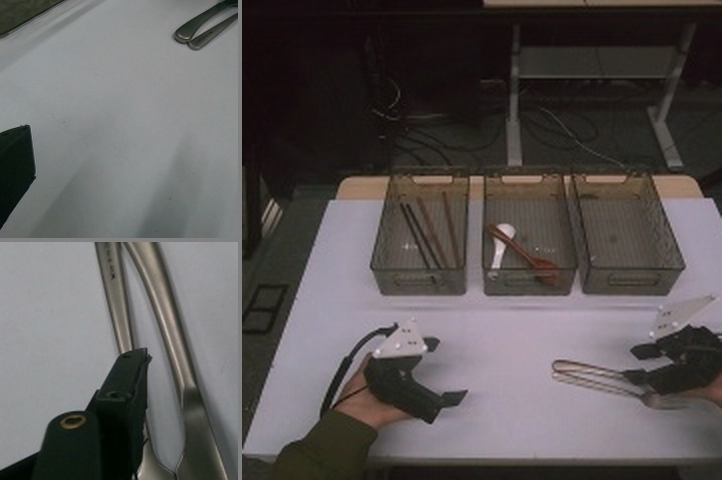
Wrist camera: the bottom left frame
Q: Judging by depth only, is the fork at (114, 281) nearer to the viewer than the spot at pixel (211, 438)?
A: no
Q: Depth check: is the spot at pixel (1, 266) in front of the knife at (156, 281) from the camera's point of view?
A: no
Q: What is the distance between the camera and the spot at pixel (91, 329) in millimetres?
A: 156
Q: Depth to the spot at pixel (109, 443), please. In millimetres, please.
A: 75
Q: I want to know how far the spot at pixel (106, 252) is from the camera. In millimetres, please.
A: 163
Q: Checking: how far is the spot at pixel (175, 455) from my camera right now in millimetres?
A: 131
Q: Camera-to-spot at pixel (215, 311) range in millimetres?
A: 145
